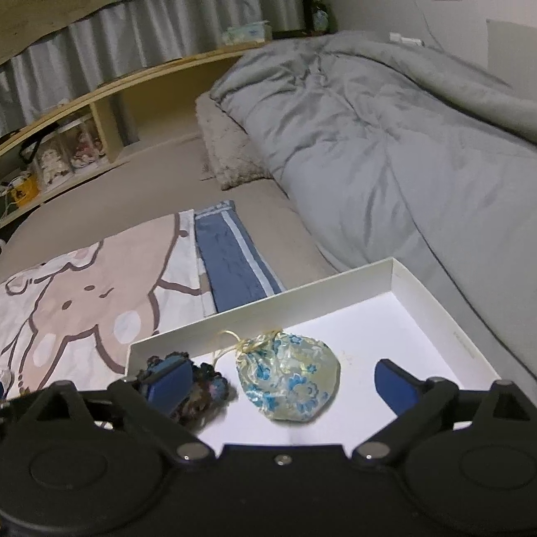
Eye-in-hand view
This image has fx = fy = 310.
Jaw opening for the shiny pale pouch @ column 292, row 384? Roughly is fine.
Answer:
9 centimetres
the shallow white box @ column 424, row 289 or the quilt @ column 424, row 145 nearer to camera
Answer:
the shallow white box
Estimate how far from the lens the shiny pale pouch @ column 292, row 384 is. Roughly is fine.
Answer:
25 centimetres
